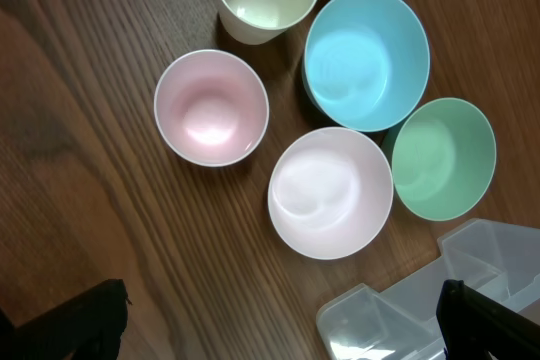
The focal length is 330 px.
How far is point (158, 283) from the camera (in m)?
0.308
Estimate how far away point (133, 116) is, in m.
0.282
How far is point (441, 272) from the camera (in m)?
0.367
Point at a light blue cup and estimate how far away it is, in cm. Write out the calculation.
Position in the image: (367, 58)
Opposite edges: (304, 66), (429, 66)
Size in pixels = 429 − 304 = 125 px
Actual size ≈ 11.4 cm
Depth = focal length × actual size / size in pixels = 330 × 11.4 / 125 = 30.1 cm
